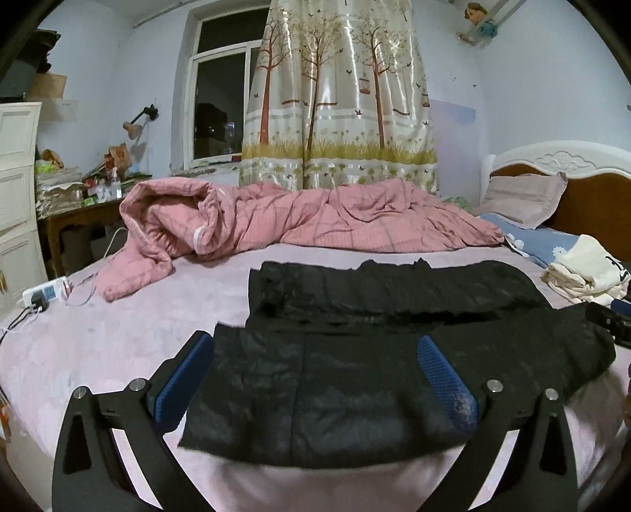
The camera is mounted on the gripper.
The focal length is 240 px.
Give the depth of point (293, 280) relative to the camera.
Roughly 38.7 centimeters.
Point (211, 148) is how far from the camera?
About 152.8 centimeters from the camera.
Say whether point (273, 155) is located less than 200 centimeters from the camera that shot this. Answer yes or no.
Yes
